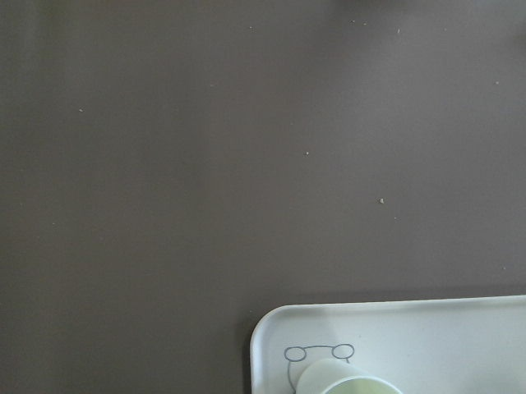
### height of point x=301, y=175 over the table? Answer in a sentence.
Its height is 0.0 centimetres.

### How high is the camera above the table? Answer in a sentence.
It's 33.5 centimetres up.

